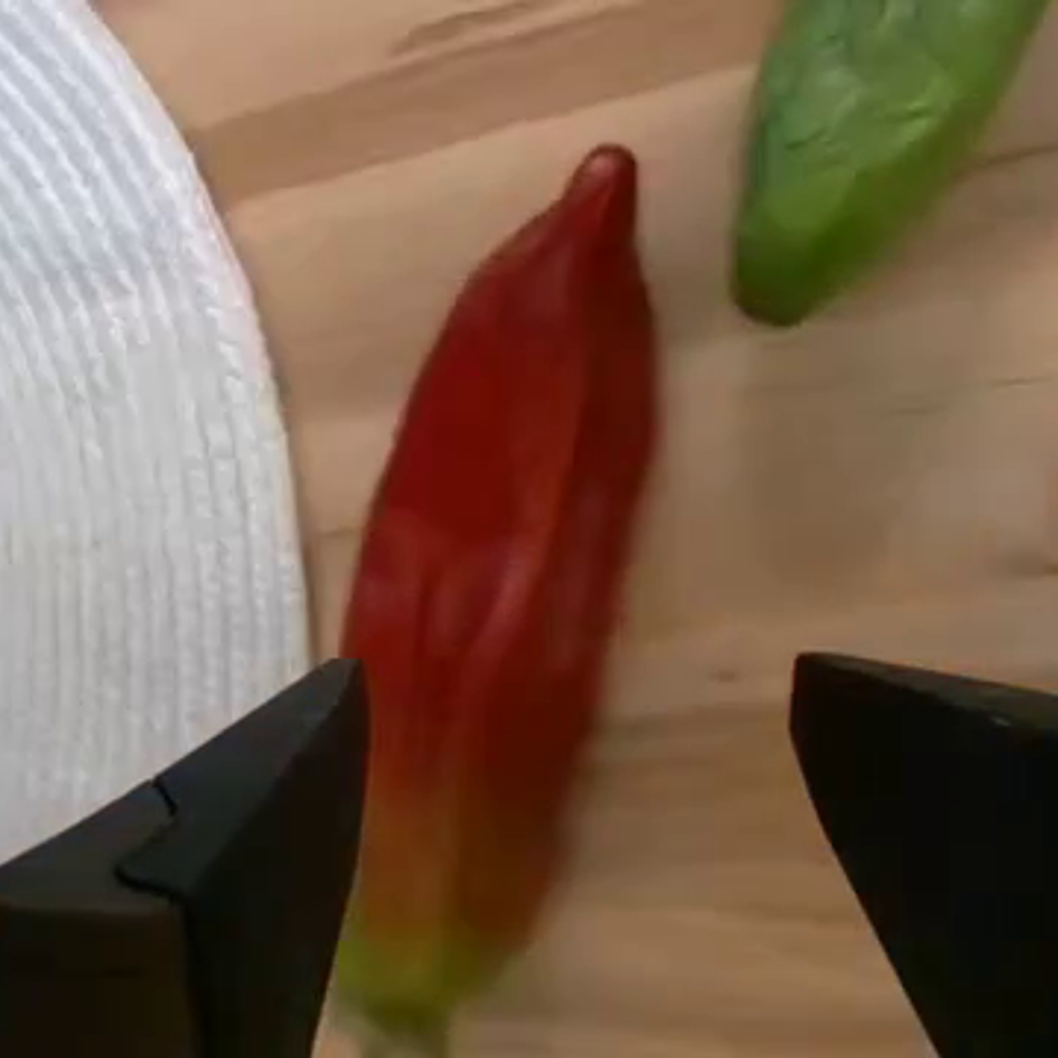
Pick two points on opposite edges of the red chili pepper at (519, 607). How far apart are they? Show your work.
Actual size: about 4.3 cm
Endpoints: (353, 571), (612, 627)
Size in pixels = sqrt((612 - 353)^2 + (627 - 571)^2) = 265 px
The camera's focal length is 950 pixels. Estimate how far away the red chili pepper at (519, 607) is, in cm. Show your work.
Distance from the camera = focal length * actual size / size in pixels = 950 * 4.3 / 265 = 15.4 cm
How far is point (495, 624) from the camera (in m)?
0.14
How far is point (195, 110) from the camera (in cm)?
18.9
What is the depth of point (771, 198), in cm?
12.2
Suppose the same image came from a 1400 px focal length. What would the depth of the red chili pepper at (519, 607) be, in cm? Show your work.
Distance from the camera = focal length * actual size / size in pixels = 1400 * 4.3 / 265 = 22.7 cm
